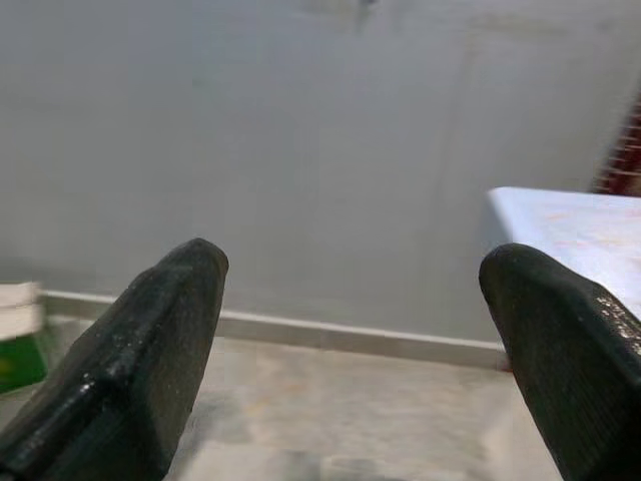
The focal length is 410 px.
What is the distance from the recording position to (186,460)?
84.9cm

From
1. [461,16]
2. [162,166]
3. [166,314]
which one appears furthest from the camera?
[162,166]

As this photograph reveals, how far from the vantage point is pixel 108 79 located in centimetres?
80.1

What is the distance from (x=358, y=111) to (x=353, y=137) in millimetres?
51

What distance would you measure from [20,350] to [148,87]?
63.3 cm

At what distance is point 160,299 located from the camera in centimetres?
6.8

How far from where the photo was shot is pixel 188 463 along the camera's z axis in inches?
33.23

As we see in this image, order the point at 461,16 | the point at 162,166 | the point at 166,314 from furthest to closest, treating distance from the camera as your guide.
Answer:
the point at 162,166
the point at 461,16
the point at 166,314

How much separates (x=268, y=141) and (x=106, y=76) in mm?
341

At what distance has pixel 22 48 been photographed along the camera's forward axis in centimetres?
79.2

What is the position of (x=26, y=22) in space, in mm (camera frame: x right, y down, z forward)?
(-553, -399, 773)

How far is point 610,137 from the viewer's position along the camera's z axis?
0.778 metres

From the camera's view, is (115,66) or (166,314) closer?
(166,314)

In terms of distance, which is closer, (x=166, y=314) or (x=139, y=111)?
(x=166, y=314)

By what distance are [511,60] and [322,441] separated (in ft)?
2.847

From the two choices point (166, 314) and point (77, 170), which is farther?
point (77, 170)

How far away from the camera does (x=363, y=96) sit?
0.779m

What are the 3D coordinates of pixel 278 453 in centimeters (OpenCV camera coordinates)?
(-8.6, 47.4, 86.9)

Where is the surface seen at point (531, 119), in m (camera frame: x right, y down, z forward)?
(0.409, -0.218, 0.775)

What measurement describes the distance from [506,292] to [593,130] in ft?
2.857

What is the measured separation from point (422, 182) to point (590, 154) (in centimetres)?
32.8

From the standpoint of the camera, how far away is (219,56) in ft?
2.534

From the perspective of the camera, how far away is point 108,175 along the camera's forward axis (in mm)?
900
